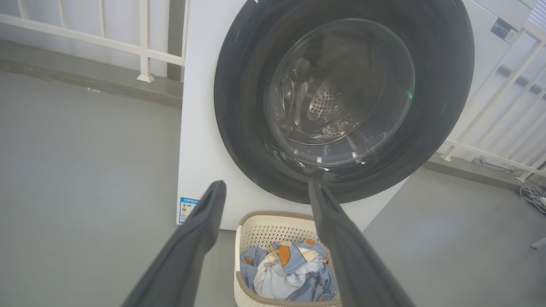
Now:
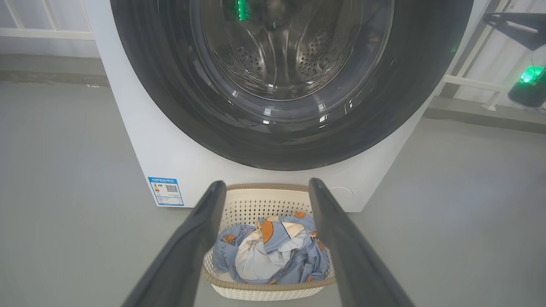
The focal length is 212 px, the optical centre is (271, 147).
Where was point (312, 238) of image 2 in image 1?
[324, 263]
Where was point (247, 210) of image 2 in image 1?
[263, 234]
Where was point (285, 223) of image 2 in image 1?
[300, 249]
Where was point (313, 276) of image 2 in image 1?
[324, 296]
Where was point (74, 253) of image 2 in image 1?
[92, 268]
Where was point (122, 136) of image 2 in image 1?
[129, 148]
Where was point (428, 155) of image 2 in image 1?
[400, 195]
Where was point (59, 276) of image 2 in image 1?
[78, 292]
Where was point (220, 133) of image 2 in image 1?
[266, 168]
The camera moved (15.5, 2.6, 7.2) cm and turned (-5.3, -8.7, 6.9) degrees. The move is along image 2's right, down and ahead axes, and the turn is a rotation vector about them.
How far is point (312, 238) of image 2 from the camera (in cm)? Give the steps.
In image 1: (324, 263)
Lens distortion: small
Corrected for the turn = (324, 263) rotated by (5.3, 8.7, -6.9) degrees = (369, 235)
Disparity in x = 369 − 312 = 57 px
Pixels from centre = 369 − 271 = 98 px
Depth = (focal length × move right − pixels from centre × move ahead) ÷ disparity = (212 × 15.5 − 98 × 7.2) ÷ 57 = (3286 − 705.6) ÷ 57 = 2580.4 ÷ 57 = 45.3 cm
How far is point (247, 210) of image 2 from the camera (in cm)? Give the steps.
In image 1: (263, 234)
Lens distortion: small
Corrected for the turn = (263, 234) rotated by (5.3, 8.7, -6.9) degrees = (304, 211)
Disparity in x = 304 − 247 = 57 px
Pixels from centre = 304 − 271 = 33 px
Depth = (focal length × move right − pixels from centre × move ahead) ÷ disparity = (212 × 15.5 − 33 × 7.2) ÷ 57 = (3286 − 237.6) ÷ 57 = 3048.4 ÷ 57 = 53.5 cm
